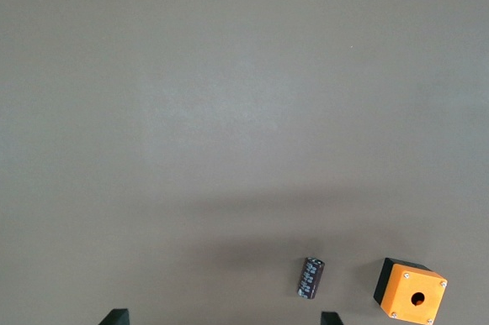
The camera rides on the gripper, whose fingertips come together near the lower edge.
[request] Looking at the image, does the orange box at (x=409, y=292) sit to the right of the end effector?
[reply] yes
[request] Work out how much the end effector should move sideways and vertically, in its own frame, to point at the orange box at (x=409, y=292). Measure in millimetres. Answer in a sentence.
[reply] The sideways and vertical offset from the gripper's axis to the orange box at (x=409, y=292) is 256 mm to the right and 116 mm down.
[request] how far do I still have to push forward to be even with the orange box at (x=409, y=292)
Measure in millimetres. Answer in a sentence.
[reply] The along-axis distance from the fingertips to the orange box at (x=409, y=292) works out to 313 mm.
